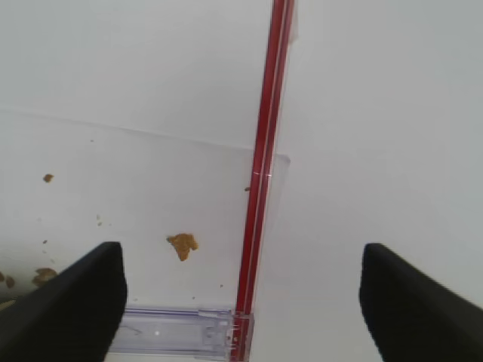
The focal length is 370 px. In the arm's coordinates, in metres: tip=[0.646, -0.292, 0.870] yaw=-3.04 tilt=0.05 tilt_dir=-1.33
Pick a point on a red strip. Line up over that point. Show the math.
Red strip: at (282, 11)
Going straight down, the gripper lands at: (243, 172)
Gap right in the picture ≈ 0.019 m
Gap up in the picture ≈ 0.086 m
Picture right, in the arm's axes = (cos(yaw), sin(yaw)) = (cos(-3.04), sin(-3.04)) = (-0.995, -0.101)
Picture up, in the arm's axes = (-sin(yaw), cos(yaw)) = (0.101, -0.995)
Move = gap right × picture right + gap up × picture up = 0.019 × (-0.995, -0.101) + 0.086 × (0.101, -0.995) = (-0.010, -0.087) m
Goal = tip + move = (0.646, -0.292) + (-0.010, -0.087) = (0.636, -0.379) m
Distance to move = √((-0.010)² + (-0.087)²) = 0.088 m
Lined up before moving (within 0.02 m)? 0.088 ≥ 0.02, so no
